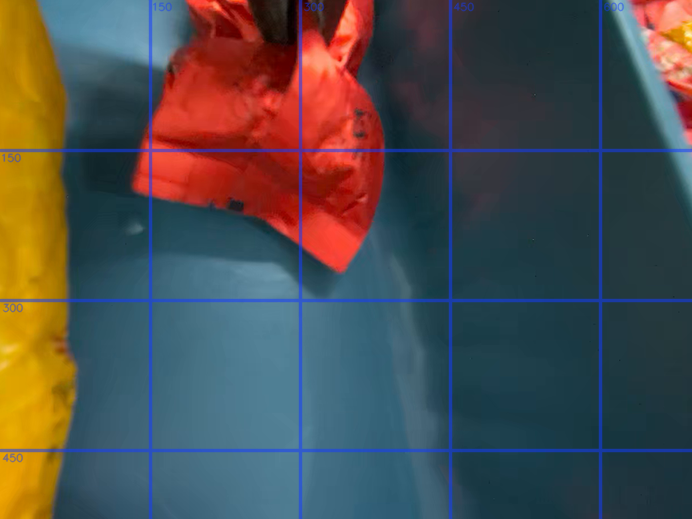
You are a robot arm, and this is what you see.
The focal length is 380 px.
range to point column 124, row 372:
78 millimetres
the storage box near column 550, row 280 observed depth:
80 millimetres
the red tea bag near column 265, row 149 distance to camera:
82 millimetres
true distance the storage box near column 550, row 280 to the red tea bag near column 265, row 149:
63 millimetres
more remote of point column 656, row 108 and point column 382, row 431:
point column 382, row 431
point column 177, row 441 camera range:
80 millimetres
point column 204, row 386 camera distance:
85 millimetres
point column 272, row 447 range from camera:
89 millimetres
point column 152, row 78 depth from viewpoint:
96 millimetres
